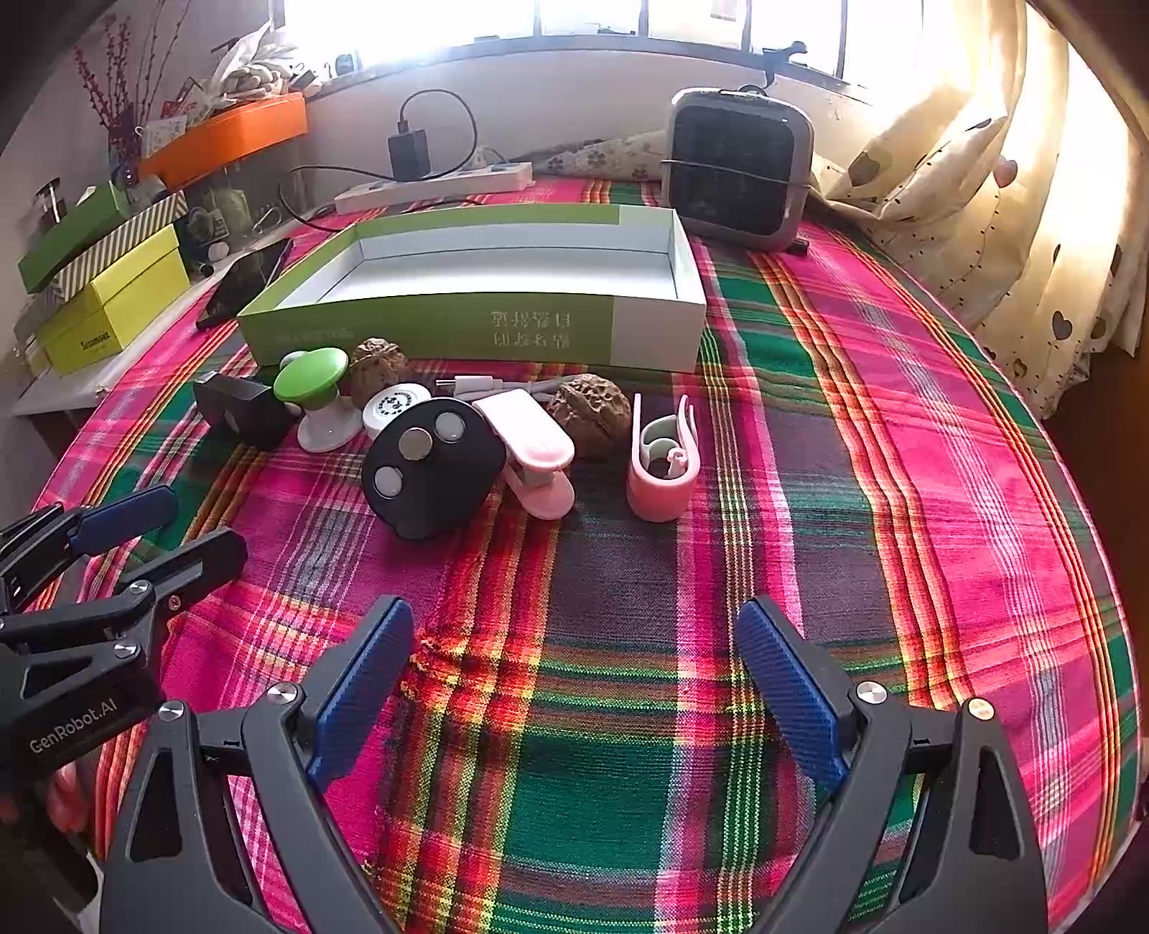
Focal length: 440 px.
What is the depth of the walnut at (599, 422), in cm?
15.0
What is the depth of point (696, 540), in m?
0.133
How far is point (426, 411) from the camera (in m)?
0.137
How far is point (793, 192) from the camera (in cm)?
24.6
